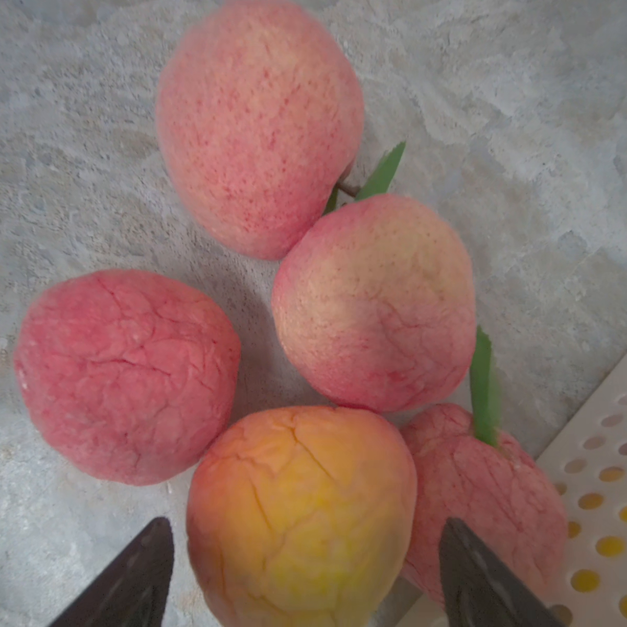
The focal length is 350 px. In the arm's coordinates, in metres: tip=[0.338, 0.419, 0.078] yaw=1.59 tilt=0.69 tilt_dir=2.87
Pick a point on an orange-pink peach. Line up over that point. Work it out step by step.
Orange-pink peach: pixel (260, 96)
Where the gripper would land: (305, 532)
Error right in the image: about -0.018 m
Error up in the image: about 0.110 m
Image right, in the arm's axes = (cos(yaw), sin(yaw)) = (cos(1.59), sin(1.59)) = (-0.019, 1.000)
Image up, in the arm's axes = (-sin(yaw), cos(yaw)) = (-1.000, -0.019)
Move = error right * image right + error up * image up = -0.018 * (-0.019, 1.000) + 0.110 * (-1.000, -0.019) = (-0.110, -0.020) m
Goal = tip + move = (0.338, 0.419) + (-0.110, -0.020) = (0.228, 0.399) m
Length of the move = sqrt((-0.110)^2 + (-0.020)^2) = 0.112 m
Lined up to begin with (within 0.02 m)? 0.112 >= 0.02, so no
